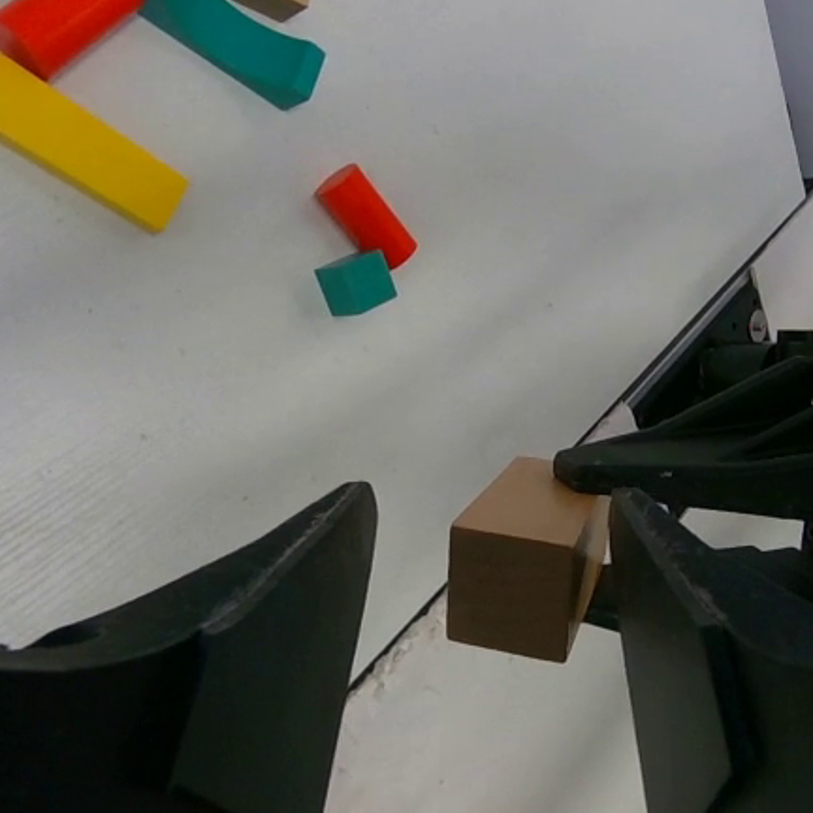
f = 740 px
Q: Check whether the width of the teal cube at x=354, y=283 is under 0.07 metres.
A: yes
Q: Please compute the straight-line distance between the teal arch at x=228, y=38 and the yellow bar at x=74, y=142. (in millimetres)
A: ~80 millimetres
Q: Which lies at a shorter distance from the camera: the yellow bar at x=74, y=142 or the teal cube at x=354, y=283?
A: the yellow bar
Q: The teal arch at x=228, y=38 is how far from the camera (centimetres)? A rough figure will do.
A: ~31 centimetres
